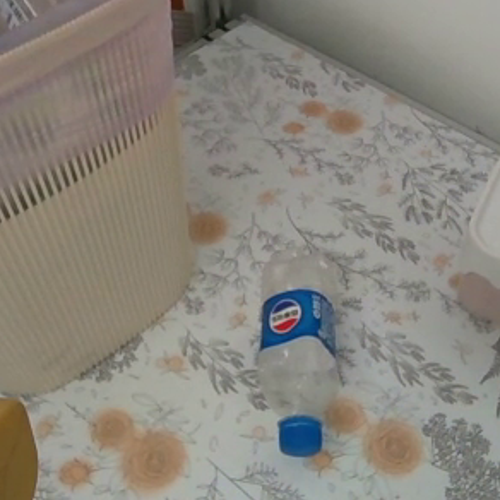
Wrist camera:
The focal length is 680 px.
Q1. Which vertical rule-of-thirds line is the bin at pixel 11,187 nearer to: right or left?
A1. Left

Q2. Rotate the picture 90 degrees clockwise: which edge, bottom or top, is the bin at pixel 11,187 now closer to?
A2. Top

